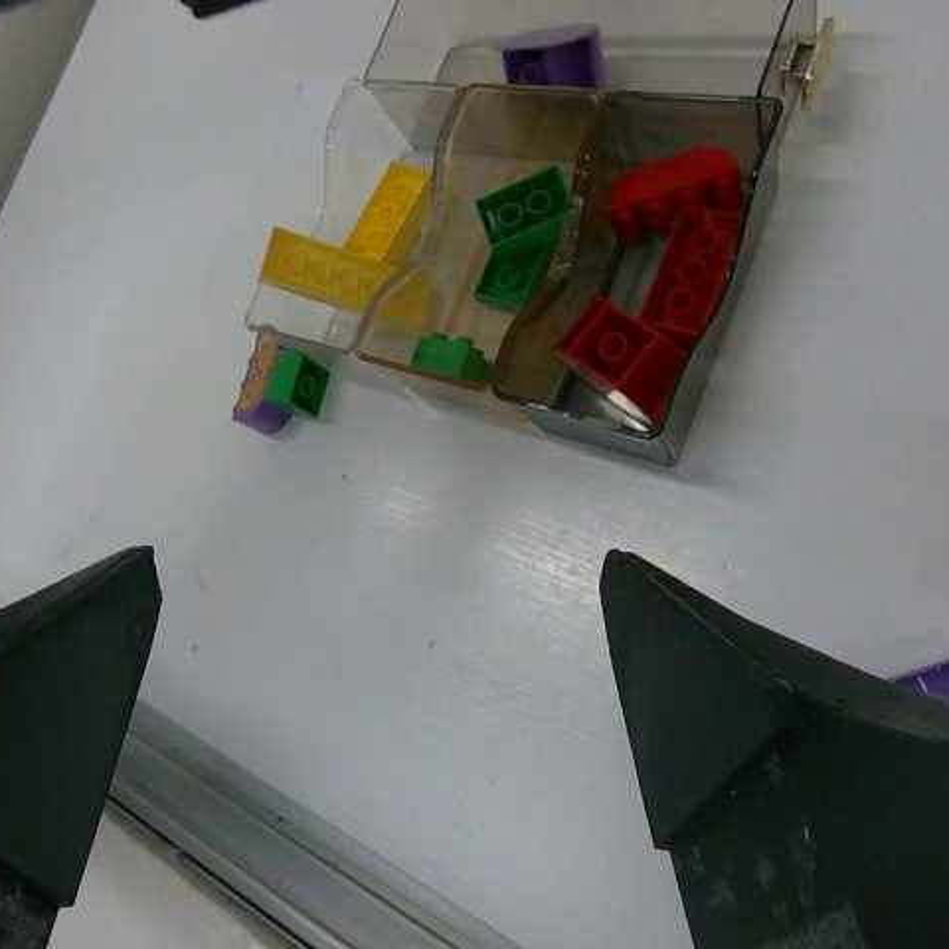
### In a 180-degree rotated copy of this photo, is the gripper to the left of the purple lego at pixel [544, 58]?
no

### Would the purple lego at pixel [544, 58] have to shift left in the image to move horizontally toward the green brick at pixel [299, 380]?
yes

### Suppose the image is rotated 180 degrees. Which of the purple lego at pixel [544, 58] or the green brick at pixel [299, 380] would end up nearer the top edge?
the green brick

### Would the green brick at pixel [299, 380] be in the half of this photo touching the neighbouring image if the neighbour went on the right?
no

